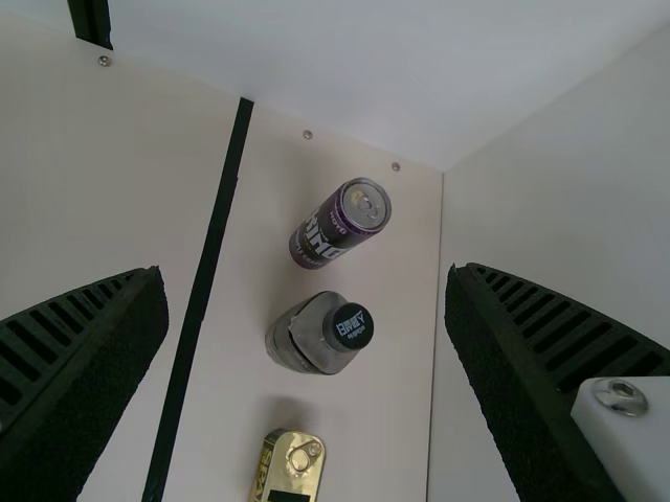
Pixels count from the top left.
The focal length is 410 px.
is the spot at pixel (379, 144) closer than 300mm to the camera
no
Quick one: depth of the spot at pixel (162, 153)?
About 476mm from the camera.
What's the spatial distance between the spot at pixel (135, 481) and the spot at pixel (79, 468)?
The distance is about 394mm.
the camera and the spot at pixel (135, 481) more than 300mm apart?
yes
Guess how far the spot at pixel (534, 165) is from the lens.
The spot at pixel (534, 165) sits about 474mm away.
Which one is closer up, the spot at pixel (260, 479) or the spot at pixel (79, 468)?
The spot at pixel (79, 468), it seems.
